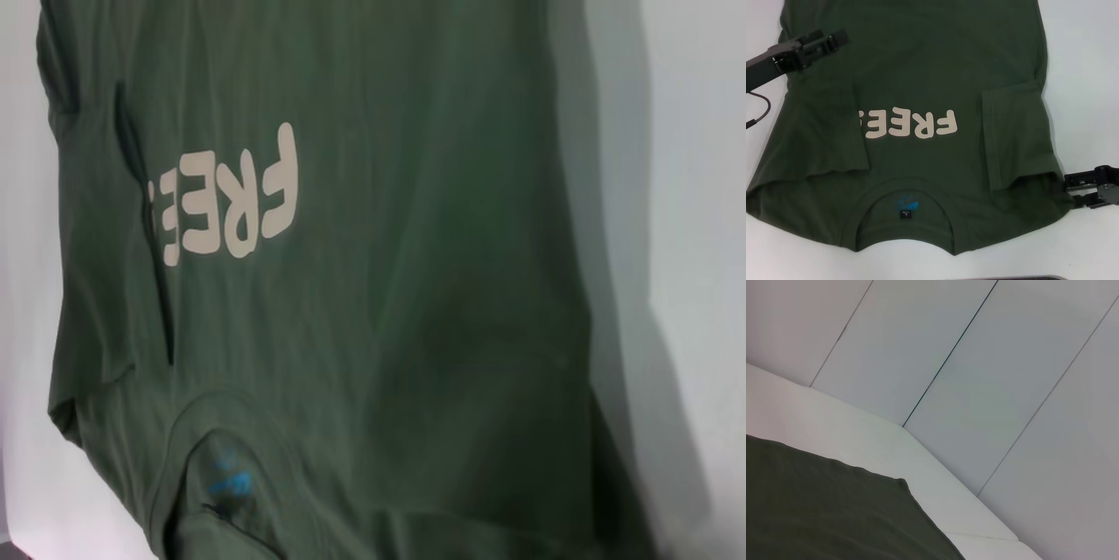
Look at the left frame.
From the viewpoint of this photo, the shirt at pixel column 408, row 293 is twenty-three centimetres away.
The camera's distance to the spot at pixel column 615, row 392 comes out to twenty centimetres.
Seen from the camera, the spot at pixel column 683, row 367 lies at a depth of eighteen centimetres.
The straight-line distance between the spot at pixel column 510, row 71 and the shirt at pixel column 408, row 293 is eight centimetres.
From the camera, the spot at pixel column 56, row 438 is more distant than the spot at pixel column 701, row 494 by forty-six centimetres.
